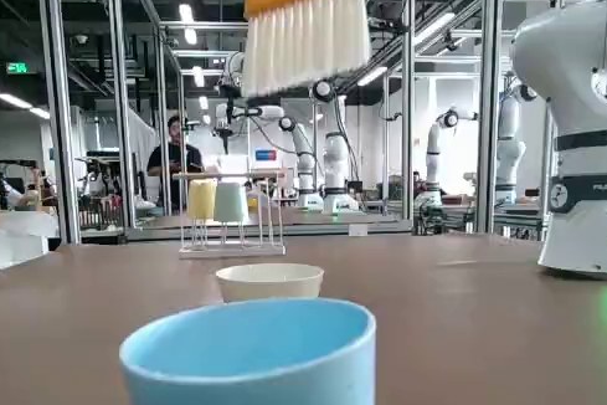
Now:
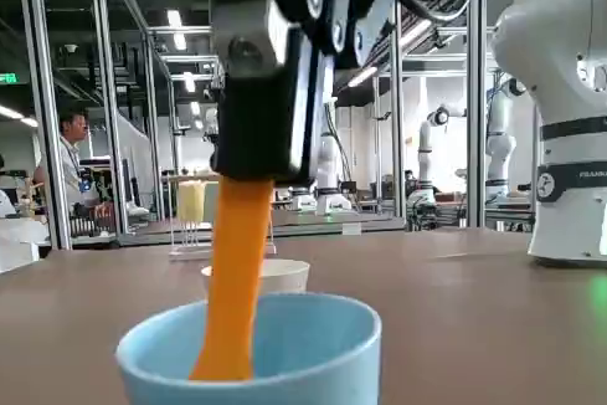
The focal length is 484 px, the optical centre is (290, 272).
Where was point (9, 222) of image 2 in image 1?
[19, 215]
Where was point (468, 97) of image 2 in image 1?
[481, 104]
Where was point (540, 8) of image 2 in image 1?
[558, 20]
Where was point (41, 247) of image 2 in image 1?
[51, 240]
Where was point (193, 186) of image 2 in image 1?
[204, 185]
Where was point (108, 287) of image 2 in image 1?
[120, 284]
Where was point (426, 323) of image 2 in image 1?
[439, 333]
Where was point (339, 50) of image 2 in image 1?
moved
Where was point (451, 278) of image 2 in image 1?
[461, 287]
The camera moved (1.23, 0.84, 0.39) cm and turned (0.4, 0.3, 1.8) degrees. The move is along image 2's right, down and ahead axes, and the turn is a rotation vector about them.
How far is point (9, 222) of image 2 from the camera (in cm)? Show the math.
In image 1: (19, 215)
Lens distortion: small
Without the rotation = (19, 215) rotated by (-0.4, -0.3, -1.8) degrees = (14, 227)
Disparity in x = 14 − 9 = 5 px, too small to triangulate
Depth by eye ≈ 114.3 cm
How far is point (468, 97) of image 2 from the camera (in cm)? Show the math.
In image 1: (481, 104)
Lens distortion: small
Without the rotation = (481, 104) rotated by (-0.4, -0.3, -1.8) degrees = (472, 102)
Disparity in y = 102 − 97 = 5 px, too small to triangulate
Depth by eye ≈ 137.7 cm
